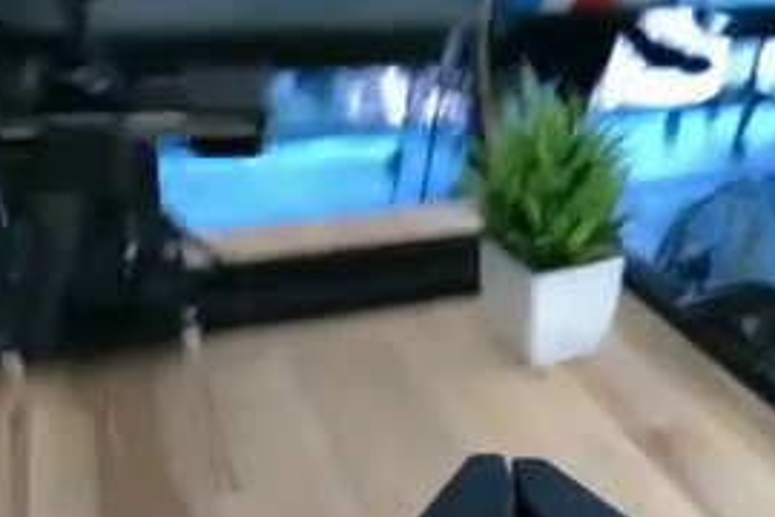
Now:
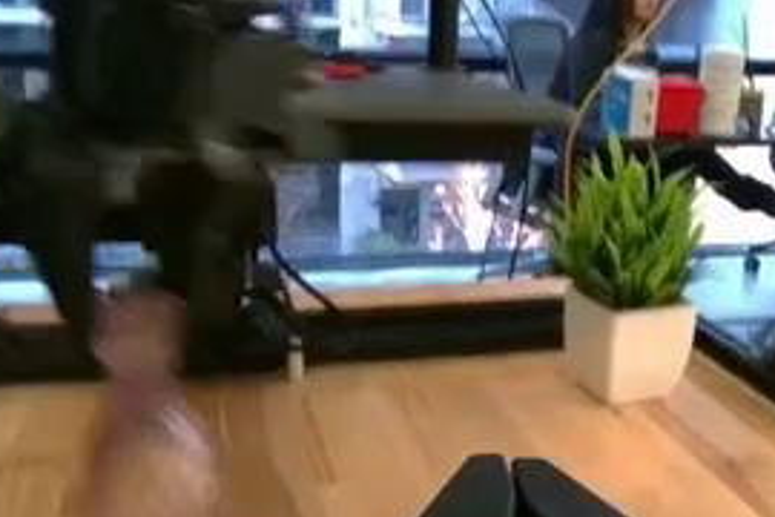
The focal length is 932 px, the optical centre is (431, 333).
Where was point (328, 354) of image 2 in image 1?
[227, 320]
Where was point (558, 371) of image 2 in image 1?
[475, 325]
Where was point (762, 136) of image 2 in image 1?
out of view
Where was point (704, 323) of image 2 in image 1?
[629, 256]
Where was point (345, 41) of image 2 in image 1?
out of view
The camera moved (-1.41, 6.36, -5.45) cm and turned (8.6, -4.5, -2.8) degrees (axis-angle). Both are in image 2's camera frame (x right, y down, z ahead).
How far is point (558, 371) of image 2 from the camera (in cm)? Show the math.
Match in image 1: (475, 325)
Lens distortion: small
With the camera's turn undone = (475, 325) rotated by (-8.6, 4.5, 2.8) degrees = (547, 470)
Disparity in y = 470 - 371 = 99 px
Pixels from centre = 470 - 333 = 137 px
Depth = (focal length * move down - pixels from centre * move ahead) / disparity = (932 * 6.36 - 137 * (-5.45)) / 99 = (5927.52 - (-746.65)) / 99 = 6674.17 / 99 = 67.4 cm
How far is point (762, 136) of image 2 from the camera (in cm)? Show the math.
Match in image 1: out of view, so can't triangulate
Estimated depth ≈ 253.4 cm
